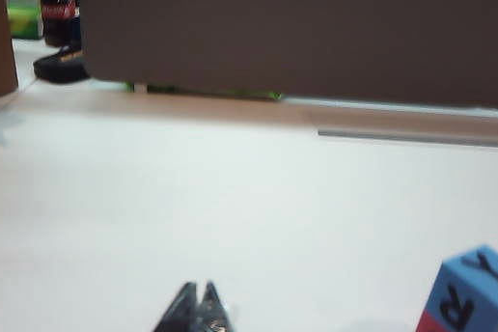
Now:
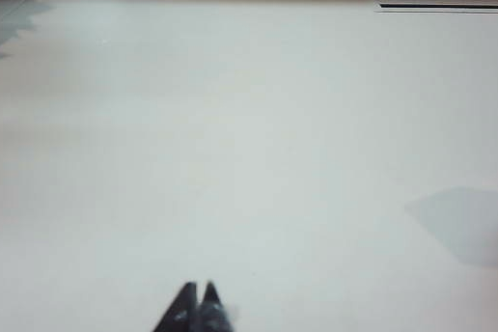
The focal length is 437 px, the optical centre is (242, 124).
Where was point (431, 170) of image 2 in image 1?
[349, 301]
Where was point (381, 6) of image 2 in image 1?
[318, 133]
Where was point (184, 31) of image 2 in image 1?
[146, 151]
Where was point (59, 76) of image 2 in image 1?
[29, 197]
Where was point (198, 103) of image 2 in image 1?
[156, 229]
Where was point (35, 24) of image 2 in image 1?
[7, 139]
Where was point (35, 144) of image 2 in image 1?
[6, 271]
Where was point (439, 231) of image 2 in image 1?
out of view
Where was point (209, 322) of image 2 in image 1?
on the gripper
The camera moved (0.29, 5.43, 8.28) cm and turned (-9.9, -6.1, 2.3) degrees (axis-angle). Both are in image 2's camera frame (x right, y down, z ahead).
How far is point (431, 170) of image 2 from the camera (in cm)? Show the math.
In image 1: (349, 301)
Lens distortion: small
Corrected for the turn = (349, 301) rotated by (9.9, 6.1, -2.3) degrees = (398, 217)
Shift in y = 217 − 170 = 47 px
Pixels from centre = 217 − 124 = 93 px
Depth = (focal length × move down − pixels from centre × move ahead) ÷ shift = (437 × 5.43 − 93 × 8.28) ÷ 47 = (2372.91 − 770.04) ÷ 47 = 1602.87 ÷ 47 = 34.1 cm
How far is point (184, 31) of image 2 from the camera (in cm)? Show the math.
In image 1: (146, 151)
Lens distortion: small
Corrected for the turn = (146, 151) rotated by (9.9, 6.1, -2.3) degrees = (193, 78)
Shift in y = 78 − 31 = 47 px
Pixels from centre = 78 − 124 = -46 px
Depth = (focal length × move down − pixels from centre × move ahead) ÷ shift = (437 × 5.43 − (-46) × 8.28) ÷ 47 = (2372.91 − (-380.88)) ÷ 47 = 2753.79 ÷ 47 = 58.6 cm
